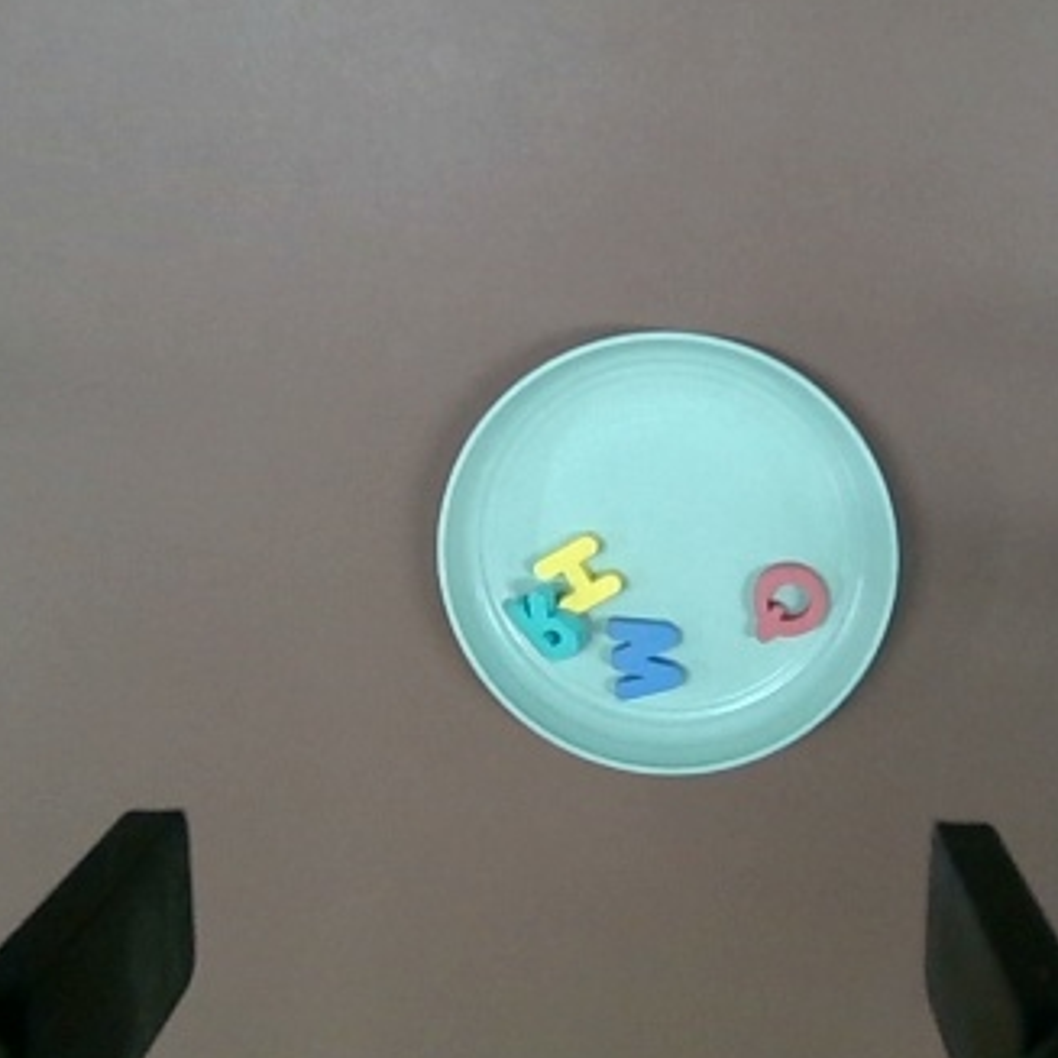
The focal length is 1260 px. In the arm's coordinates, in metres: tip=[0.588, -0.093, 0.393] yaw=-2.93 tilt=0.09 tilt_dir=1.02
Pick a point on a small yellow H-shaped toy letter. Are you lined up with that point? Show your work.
Small yellow H-shaped toy letter: at (590, 590)
Where the gripper would land: (676, 412)
Gap right in the image: about -0.040 m
Gap up in the image: about -0.080 m
Image right, in the arm's axes = (cos(yaw), sin(yaw)) = (cos(-2.93), sin(-2.93)) = (-0.978, -0.210)
Image up, in the arm's axes = (-sin(yaw), cos(yaw)) = (0.210, -0.978)
Move = gap right * image right + gap up * image up = -0.040 * (-0.978, -0.210) + (-0.080) * (0.210, -0.978) = (0.022, 0.087) m
Goal = tip + move = (0.588, -0.093) + (0.022, 0.087) = (0.610, -0.006) m
Distance to move = sqrt(0.022^2 + 0.087^2) = 0.090 m
Lined up (within 0.02 m)? 0.090 >= 0.02, so no
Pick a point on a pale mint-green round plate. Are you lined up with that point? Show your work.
Pale mint-green round plate: at (677, 448)
Where the gripper would land: (676, 412)
Gap right in the image: about 0.001 m
Gap up in the image: about -0.016 m
Image right, in the arm's axes = (cos(yaw), sin(yaw)) = (cos(-2.93), sin(-2.93)) = (-0.978, -0.210)
Image up, in the arm's axes = (-sin(yaw), cos(yaw)) = (0.210, -0.978)
Move = gap right * image right + gap up * image up = 0.001 * (-0.978, -0.210) + (-0.016) * (0.210, -0.978) = (-0.004, 0.015) m
Goal = tip + move = (0.588, -0.093) + (-0.004, 0.015) = (0.584, -0.078) m
Distance to move = sqrt((-0.004)^2 + 0.015^2) = 0.016 m
Lined up (within 0.02 m)? 0.016 < 0.02, so yes
